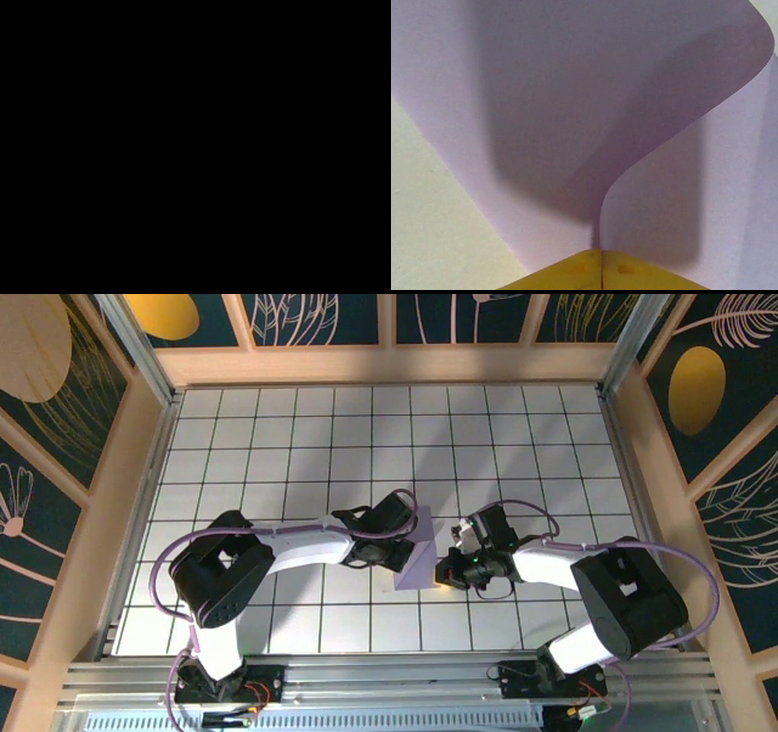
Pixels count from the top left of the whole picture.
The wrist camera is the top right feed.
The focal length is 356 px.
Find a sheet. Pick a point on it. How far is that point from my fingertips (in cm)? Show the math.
Where the fingertips would meet: pixel (597, 268), depth ≈ 9.4 cm
Sheet: pixel (533, 57), depth ≈ 9.8 cm
Ahead = object depth - fingertip depth = 9.8 - 9.4 = 0.4 cm
Right of the fingertips ≈ -1.8 cm
Down from the fingertips ≈ -5.7 cm
Distance = √(ahead² + right² + down²) = √(0.4² + (-1.8)² + (-5.7)²) = 6.0 cm
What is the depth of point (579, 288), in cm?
7.1
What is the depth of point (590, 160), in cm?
10.1
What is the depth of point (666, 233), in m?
0.102
